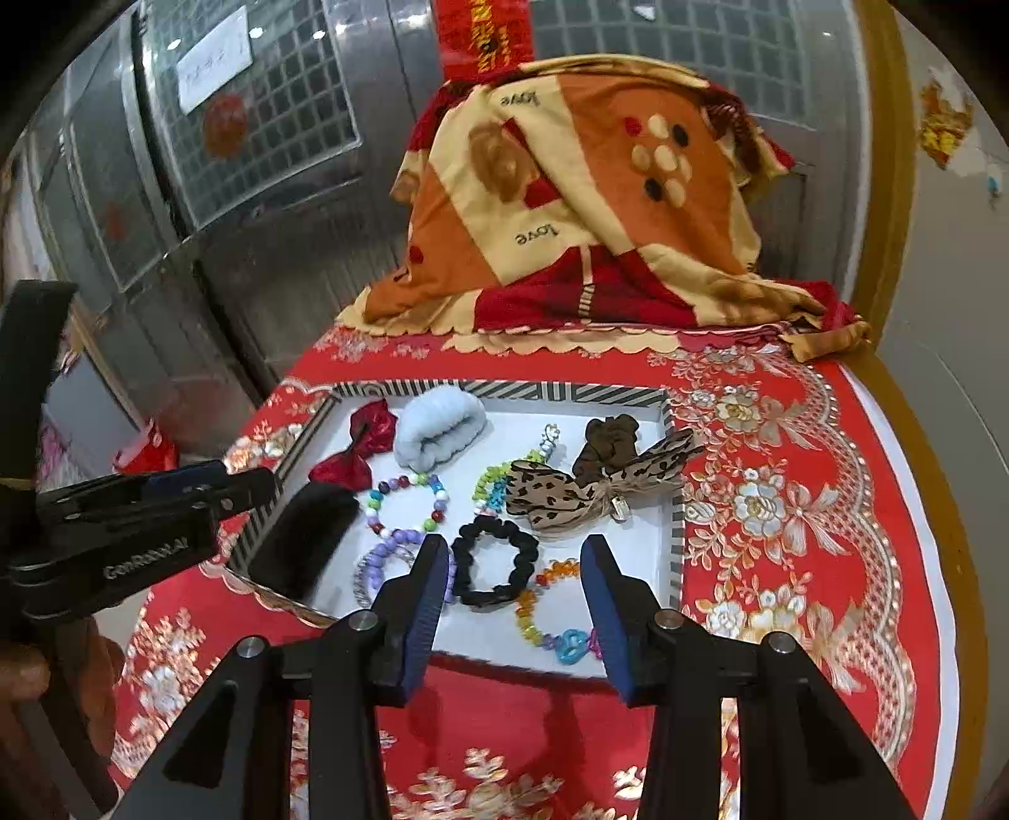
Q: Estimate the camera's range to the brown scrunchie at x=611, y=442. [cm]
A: 28.8 cm
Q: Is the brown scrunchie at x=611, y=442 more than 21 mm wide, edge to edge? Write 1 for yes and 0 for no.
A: 1
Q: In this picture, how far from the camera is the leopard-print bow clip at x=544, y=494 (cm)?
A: 25.6 cm
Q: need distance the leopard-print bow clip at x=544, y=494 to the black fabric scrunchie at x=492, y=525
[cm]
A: 4.5 cm
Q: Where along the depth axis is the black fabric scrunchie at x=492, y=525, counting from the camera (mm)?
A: 270 mm
